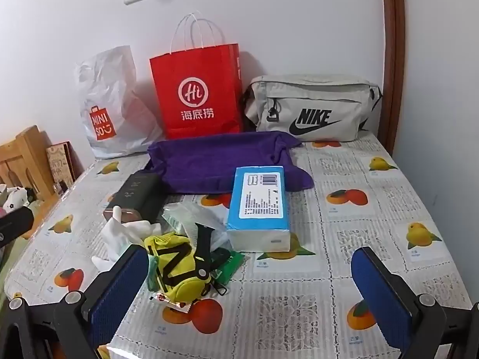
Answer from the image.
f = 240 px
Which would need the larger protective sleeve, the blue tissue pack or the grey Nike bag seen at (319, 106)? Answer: the grey Nike bag
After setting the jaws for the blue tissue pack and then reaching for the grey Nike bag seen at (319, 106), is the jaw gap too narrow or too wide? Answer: too narrow
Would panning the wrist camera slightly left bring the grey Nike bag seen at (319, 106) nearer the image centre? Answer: no
